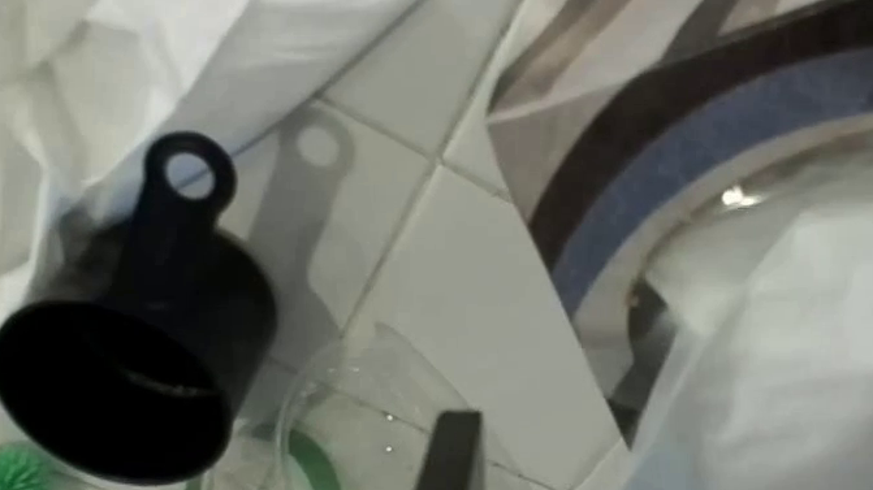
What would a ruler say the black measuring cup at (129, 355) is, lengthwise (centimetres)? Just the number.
9.5
